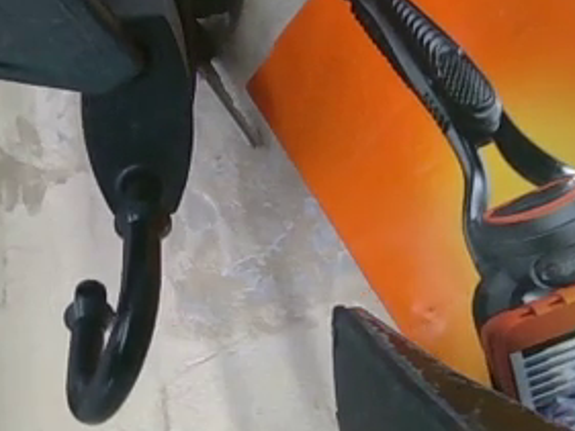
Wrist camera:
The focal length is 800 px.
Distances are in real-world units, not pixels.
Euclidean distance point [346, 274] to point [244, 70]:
0.077 metres
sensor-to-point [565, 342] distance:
0.168 metres
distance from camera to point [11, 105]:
0.359 metres
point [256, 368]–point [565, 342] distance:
0.107 metres
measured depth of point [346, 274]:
0.230 metres
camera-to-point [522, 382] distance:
0.172 metres
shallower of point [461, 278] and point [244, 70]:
point [461, 278]
